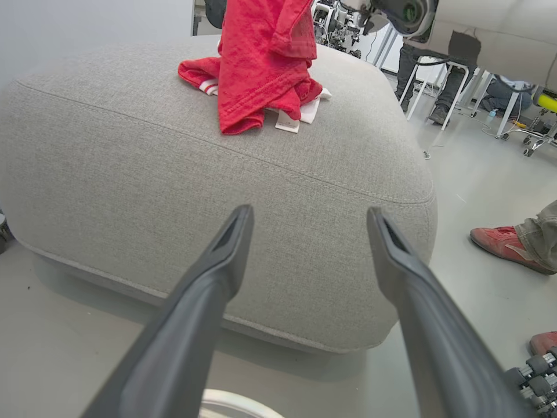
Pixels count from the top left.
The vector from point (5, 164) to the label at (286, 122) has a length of 327mm.
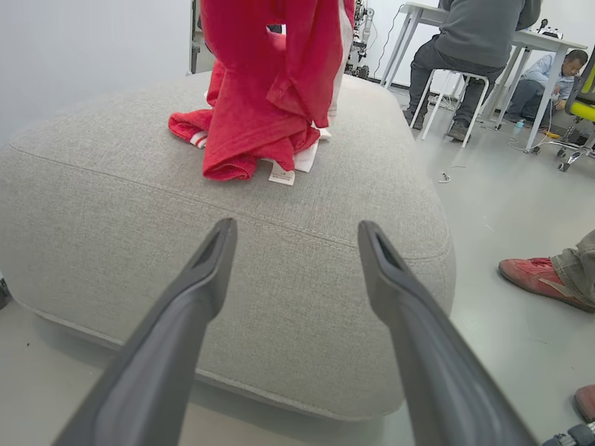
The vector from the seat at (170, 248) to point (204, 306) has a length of 226mm.
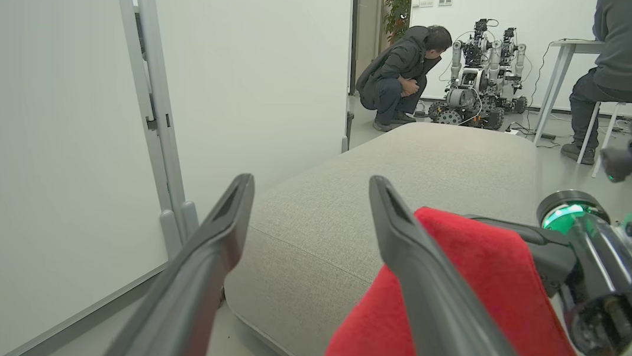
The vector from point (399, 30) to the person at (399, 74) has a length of 2613mm.
